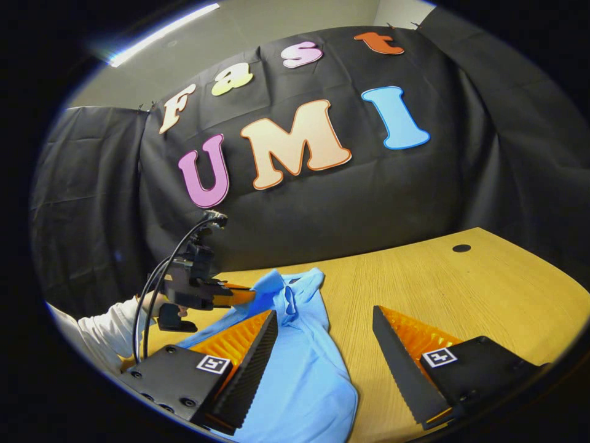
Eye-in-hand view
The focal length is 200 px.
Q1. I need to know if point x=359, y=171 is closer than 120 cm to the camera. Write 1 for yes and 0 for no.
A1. 1

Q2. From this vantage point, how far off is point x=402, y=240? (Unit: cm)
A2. 58.1 cm.

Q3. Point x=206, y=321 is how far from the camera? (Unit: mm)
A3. 408 mm.

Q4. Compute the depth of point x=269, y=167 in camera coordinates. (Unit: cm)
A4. 66.2 cm.

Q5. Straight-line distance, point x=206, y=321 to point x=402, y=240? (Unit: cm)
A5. 65.2 cm.

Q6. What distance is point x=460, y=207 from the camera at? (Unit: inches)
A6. 19.3 in.

